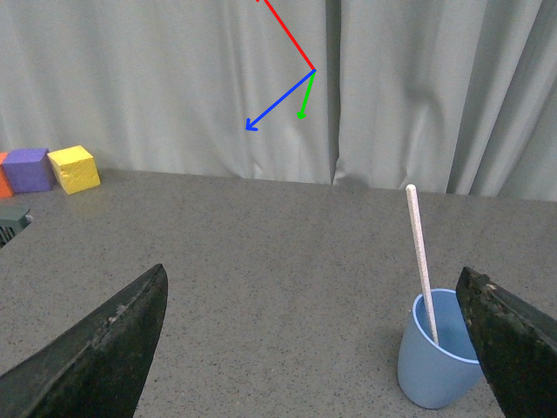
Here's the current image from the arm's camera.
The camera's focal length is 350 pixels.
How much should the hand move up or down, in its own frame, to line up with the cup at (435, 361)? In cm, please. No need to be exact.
Down by 18 centimetres.
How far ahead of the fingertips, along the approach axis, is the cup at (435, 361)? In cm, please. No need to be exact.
11 centimetres.
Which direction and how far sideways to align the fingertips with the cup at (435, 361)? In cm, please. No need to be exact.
Right by 12 centimetres.
